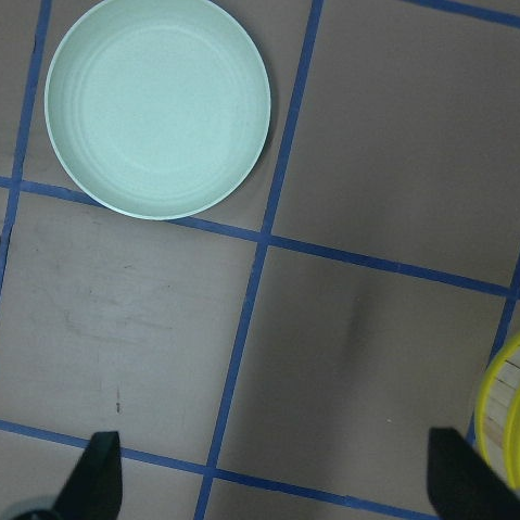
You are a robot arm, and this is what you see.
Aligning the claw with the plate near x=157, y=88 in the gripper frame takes 8.1 centimetres left and 18.4 centimetres up.
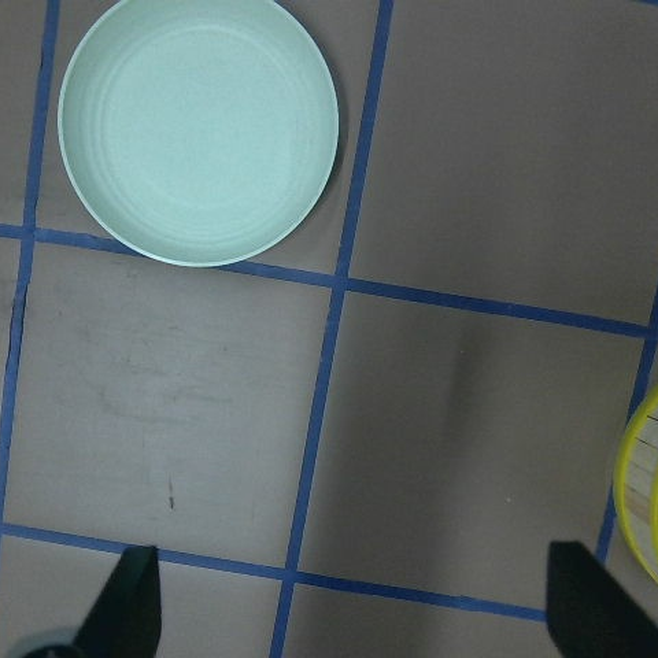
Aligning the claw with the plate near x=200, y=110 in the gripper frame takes 8.6 centimetres left and 18.8 centimetres up.
